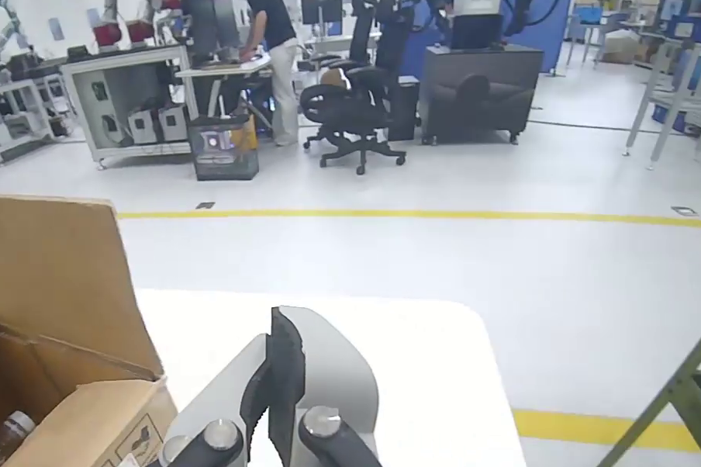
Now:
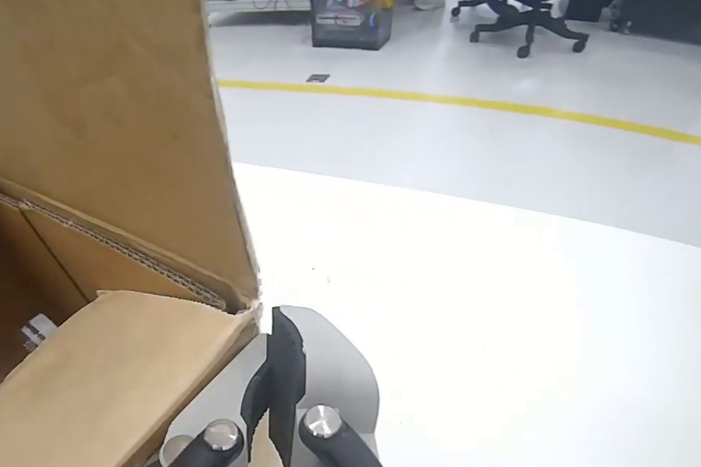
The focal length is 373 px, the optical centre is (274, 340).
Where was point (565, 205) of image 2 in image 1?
[409, 278]
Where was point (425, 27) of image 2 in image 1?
[285, 158]
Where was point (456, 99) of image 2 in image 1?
[317, 211]
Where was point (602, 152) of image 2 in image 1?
[428, 235]
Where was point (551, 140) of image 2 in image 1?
[391, 231]
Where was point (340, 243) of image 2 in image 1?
[218, 331]
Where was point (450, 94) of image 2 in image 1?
[312, 207]
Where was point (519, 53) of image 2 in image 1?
[358, 171]
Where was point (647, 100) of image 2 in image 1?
[455, 192]
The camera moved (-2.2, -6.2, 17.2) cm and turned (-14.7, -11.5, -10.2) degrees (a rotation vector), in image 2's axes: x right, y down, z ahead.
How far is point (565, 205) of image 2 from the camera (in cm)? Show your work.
Match in image 1: (409, 278)
Lens distortion: too large to triangulate
Estimated depth ~ 118.7 cm
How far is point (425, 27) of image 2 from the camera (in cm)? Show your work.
Match in image 1: (285, 158)
Lens distortion: too large to triangulate
Estimated depth ~ 228.5 cm
